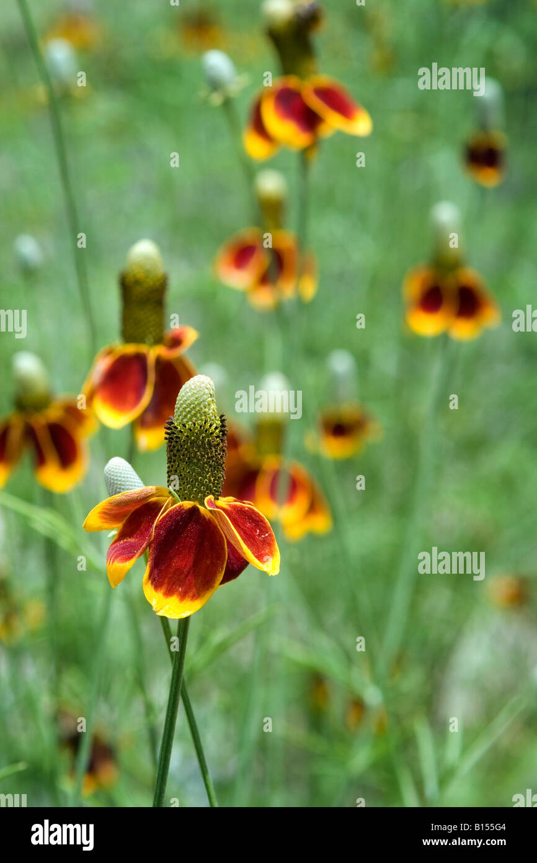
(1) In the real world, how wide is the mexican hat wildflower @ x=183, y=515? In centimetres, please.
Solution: 3.6 cm
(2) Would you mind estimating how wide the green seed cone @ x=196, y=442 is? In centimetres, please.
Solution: 1.2 cm
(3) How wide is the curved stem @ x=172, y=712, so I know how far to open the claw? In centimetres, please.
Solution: 0.2 cm
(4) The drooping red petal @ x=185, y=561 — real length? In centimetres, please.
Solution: 2.4 cm
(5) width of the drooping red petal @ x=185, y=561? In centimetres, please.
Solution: 1.6 cm
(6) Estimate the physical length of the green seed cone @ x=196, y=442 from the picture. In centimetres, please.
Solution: 2.6 cm
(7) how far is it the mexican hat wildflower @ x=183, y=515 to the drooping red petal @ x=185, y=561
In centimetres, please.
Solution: 1.0 cm
